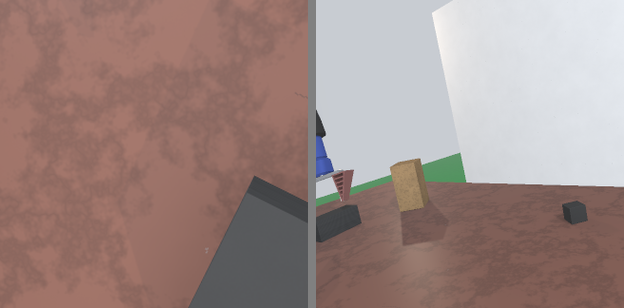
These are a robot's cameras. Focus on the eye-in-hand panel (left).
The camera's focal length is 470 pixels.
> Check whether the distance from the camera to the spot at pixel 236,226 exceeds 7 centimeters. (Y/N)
Y
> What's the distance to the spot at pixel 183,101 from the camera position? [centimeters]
18.6
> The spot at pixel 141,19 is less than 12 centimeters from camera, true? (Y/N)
N
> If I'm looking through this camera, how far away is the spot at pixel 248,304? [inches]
5.8
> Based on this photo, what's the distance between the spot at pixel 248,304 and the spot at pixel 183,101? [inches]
3.2
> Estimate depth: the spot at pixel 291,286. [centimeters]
14.3
